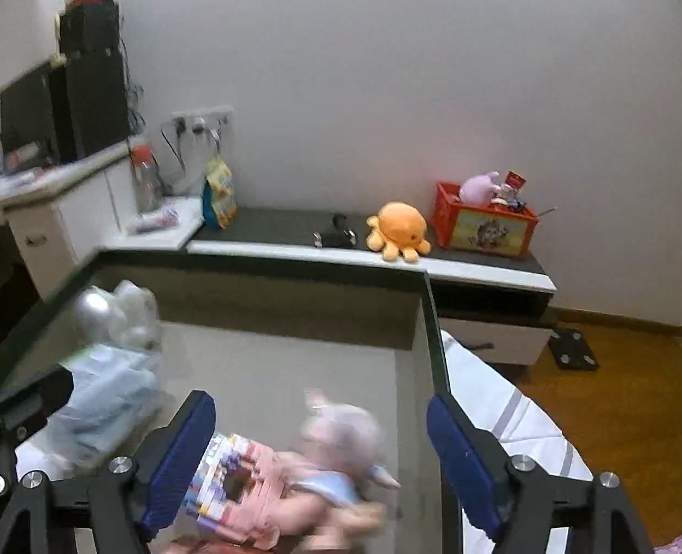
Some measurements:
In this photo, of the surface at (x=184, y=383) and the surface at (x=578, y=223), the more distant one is the surface at (x=578, y=223).
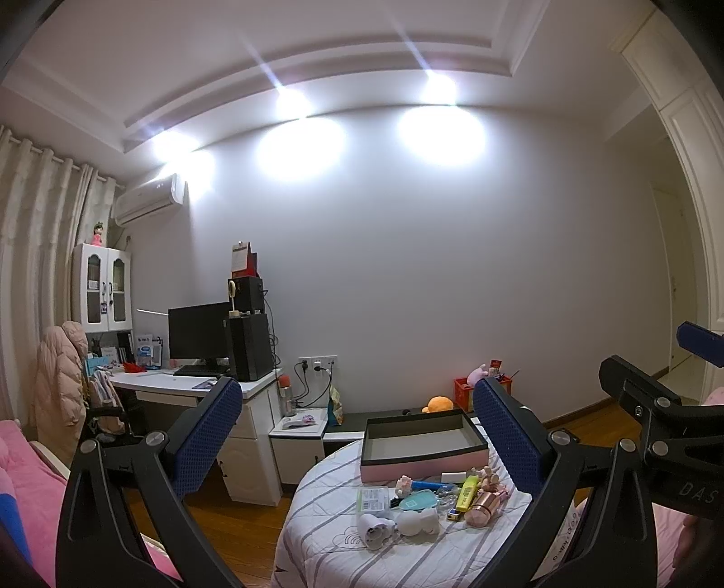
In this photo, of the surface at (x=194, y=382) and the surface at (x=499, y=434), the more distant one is the surface at (x=194, y=382).
